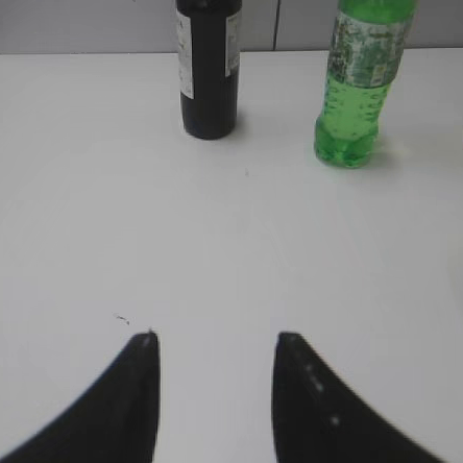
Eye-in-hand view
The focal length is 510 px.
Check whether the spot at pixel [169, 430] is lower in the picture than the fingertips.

Yes.

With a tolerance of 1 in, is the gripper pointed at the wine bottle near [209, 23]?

no

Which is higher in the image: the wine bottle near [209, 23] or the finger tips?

The wine bottle near [209, 23] is higher in the image.

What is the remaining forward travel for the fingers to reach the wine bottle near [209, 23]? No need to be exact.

For the fingertips to be even with the wine bottle near [209, 23], the arm must advance 38 cm.

